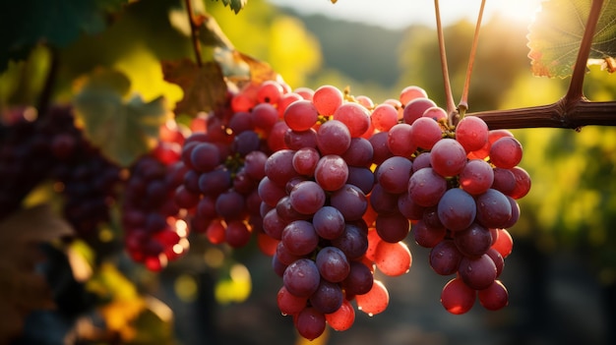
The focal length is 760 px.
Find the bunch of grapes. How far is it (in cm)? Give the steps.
Location: (330, 213)
Edges: (322, 87), (338, 329)
Size in the image = sqrt((338 - 322)**2 + (329 - 87)**2) = 243 px
Physical size ~ 11.8 cm
Depth = focal length * physical size / size in the image = 760 * 11.8 / 243 = 36.9 cm
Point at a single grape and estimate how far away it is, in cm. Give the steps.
Location: (457, 209)
Edges: (456, 188), (458, 230)
Size in the image = sqrt((458 - 456)**2 + (230 - 188)**2) = 42 px
Physical size ~ 1.9 cm
Depth = focal length * physical size / size in the image = 760 * 1.9 / 42 = 34.4 cm
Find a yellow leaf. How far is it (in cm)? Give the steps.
Location: (118, 117)
Edges: (81, 81), (151, 148)
Size in the image = sqrt((151 - 81)**2 + (148 - 81)**2) = 97 px
Physical size ~ 7.2 cm
Depth = focal length * physical size / size in the image = 760 * 7.2 / 97 = 56.4 cm
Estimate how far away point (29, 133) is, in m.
0.646
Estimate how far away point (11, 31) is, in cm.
47.1
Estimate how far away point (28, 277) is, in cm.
56.5
